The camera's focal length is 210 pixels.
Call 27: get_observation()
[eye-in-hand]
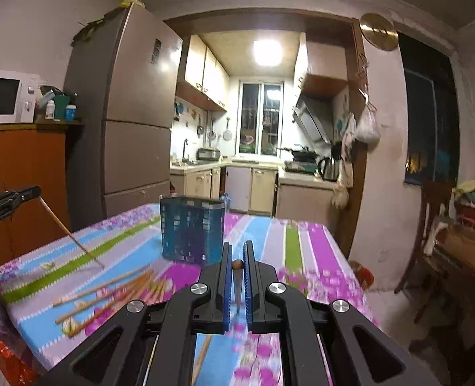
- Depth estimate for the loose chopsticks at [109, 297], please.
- 27.6 centimetres
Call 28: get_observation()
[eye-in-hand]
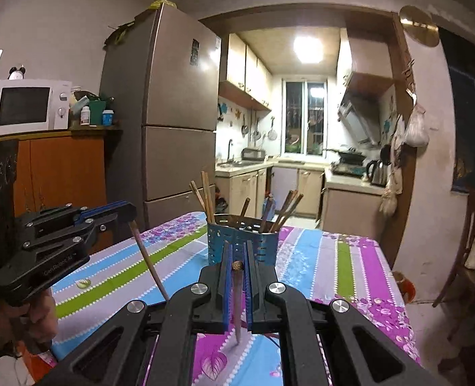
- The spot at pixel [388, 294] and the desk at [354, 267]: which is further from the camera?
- The desk at [354, 267]
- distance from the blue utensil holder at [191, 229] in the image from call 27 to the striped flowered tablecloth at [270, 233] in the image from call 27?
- 30.5 centimetres
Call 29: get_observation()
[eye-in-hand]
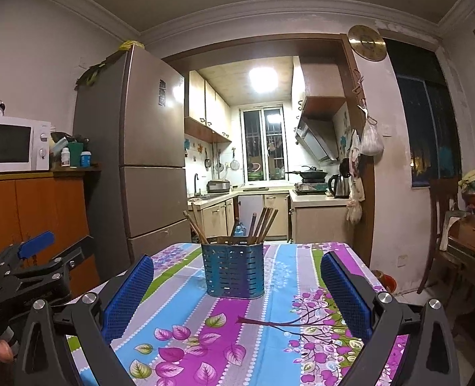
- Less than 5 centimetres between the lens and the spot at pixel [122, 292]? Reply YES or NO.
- NO
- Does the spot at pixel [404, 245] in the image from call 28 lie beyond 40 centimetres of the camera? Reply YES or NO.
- YES
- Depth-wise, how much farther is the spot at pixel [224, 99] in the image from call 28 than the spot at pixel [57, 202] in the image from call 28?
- 190.7 centimetres
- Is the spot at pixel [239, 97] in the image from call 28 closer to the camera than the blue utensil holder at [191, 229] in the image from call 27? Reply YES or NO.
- NO
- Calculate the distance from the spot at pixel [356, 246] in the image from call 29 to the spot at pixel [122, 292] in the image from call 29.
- 176.6 centimetres
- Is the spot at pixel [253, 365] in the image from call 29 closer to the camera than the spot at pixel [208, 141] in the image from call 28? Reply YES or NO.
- YES
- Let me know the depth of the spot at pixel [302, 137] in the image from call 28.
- 332.0 centimetres
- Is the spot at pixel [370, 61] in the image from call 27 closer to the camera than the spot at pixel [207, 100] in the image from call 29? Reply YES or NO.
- YES
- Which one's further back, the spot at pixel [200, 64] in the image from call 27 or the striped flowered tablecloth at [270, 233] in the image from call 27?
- The spot at pixel [200, 64] in the image from call 27
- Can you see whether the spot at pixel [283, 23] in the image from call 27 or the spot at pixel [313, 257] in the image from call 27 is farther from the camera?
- The spot at pixel [283, 23] in the image from call 27
